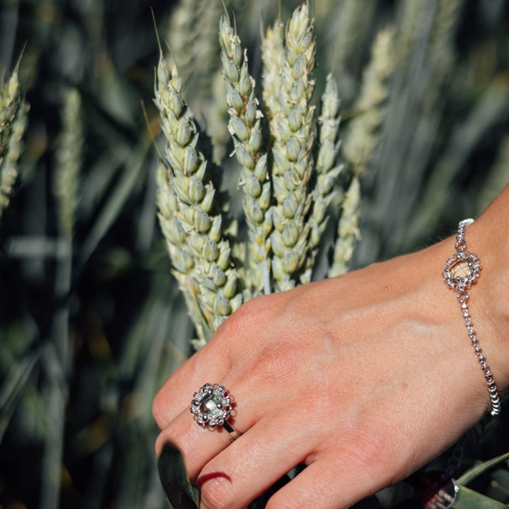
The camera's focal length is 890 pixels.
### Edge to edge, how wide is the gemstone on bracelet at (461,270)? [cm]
1.2

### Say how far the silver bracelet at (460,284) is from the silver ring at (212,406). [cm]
7.9

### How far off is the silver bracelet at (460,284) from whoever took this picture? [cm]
25.6

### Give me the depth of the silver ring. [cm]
25.0

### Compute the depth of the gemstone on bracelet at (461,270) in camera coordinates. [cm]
26.1

